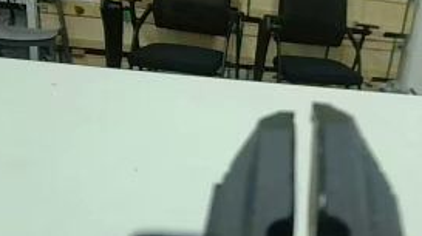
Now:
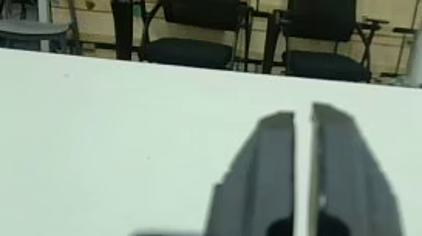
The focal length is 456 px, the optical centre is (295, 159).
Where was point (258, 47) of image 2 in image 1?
[249, 52]
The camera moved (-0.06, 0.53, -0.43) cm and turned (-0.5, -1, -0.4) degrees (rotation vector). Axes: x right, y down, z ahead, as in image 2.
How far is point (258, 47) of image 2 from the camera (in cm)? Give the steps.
In image 1: (249, 52)
Lens distortion: small
Without the rotation = (249, 52) rotated by (0.5, 1, 0.4) degrees = (258, 48)
Shift in y = 48 − 47 = 1 px, too small to triangulate
Depth ≈ 292.7 cm
